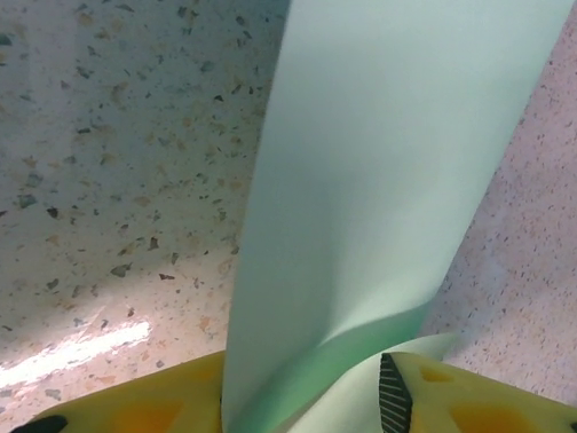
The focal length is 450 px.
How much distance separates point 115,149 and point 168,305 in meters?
0.043

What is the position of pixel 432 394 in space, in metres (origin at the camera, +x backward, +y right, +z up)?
(-0.069, 0.022, -0.028)

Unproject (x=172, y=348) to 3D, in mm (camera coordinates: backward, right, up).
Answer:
(-125, -32, -36)

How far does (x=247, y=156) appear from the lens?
0.124 metres

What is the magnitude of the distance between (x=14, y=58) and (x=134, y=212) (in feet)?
0.131

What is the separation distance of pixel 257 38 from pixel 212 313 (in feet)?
0.253

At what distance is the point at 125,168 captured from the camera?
10.6 centimetres

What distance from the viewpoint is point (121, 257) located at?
0.111m

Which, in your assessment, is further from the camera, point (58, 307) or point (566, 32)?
point (566, 32)

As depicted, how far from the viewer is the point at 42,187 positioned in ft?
0.319

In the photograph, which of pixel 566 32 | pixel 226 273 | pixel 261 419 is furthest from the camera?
pixel 566 32

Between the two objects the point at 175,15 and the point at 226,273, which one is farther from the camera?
the point at 226,273

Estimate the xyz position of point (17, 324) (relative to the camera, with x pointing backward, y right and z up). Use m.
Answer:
(-0.101, -0.060, -0.024)

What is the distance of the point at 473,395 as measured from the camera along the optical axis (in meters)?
0.068

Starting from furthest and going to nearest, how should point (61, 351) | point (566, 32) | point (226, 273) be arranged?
1. point (566, 32)
2. point (226, 273)
3. point (61, 351)

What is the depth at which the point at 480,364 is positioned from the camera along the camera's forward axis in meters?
0.237

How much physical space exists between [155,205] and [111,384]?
0.156 feet

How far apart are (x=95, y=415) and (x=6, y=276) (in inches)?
1.91

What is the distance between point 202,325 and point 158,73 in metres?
0.069

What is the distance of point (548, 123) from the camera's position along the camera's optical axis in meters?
0.221

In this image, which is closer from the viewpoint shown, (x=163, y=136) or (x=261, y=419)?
(x=261, y=419)

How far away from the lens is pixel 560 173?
0.241 metres

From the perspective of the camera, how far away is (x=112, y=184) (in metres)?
0.105
